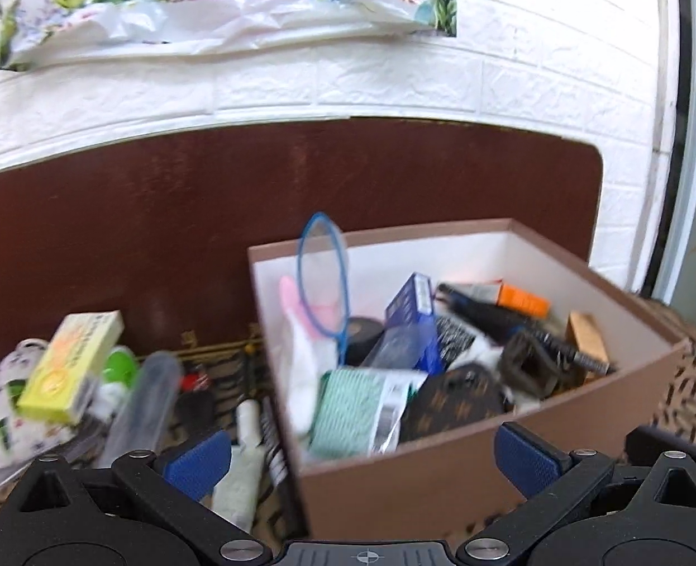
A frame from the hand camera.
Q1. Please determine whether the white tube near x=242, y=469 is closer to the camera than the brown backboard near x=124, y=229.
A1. Yes

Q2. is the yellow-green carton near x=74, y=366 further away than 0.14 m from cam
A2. Yes

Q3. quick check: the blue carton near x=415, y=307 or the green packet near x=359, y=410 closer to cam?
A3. green packet

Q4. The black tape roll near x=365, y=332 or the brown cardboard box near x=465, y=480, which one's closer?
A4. brown cardboard box

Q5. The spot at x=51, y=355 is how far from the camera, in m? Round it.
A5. 0.31

